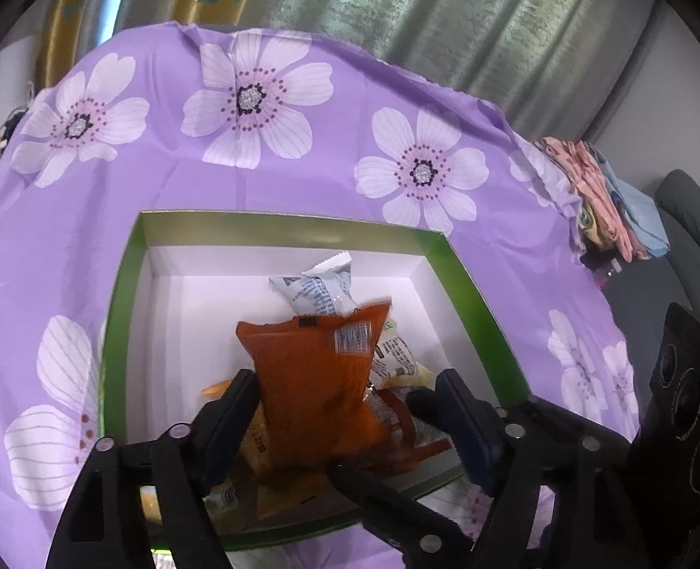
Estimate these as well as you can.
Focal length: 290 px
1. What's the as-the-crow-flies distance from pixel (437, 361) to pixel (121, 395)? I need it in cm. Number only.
25.5
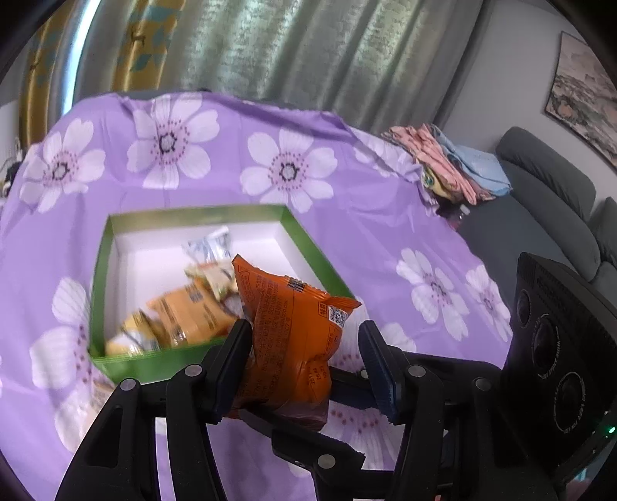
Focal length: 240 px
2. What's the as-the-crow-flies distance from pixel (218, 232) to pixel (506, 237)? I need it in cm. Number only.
84.3
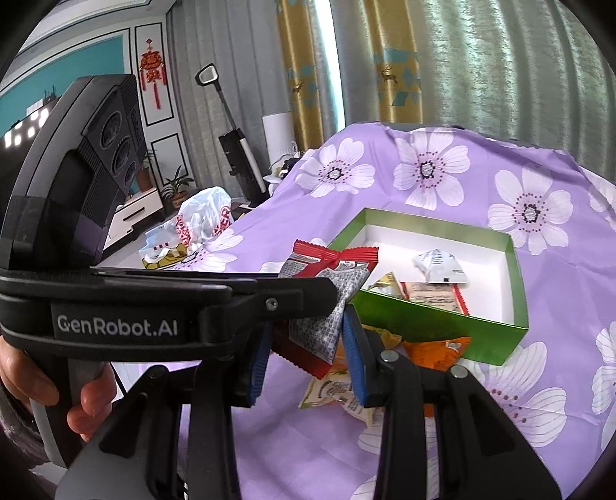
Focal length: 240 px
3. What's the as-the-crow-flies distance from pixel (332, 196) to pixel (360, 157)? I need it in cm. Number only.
16.6
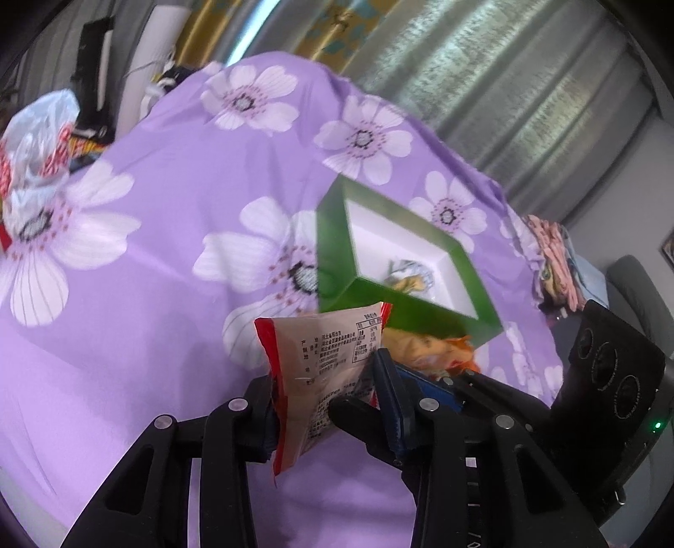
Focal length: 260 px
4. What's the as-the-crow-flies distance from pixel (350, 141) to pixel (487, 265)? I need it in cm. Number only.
49.1
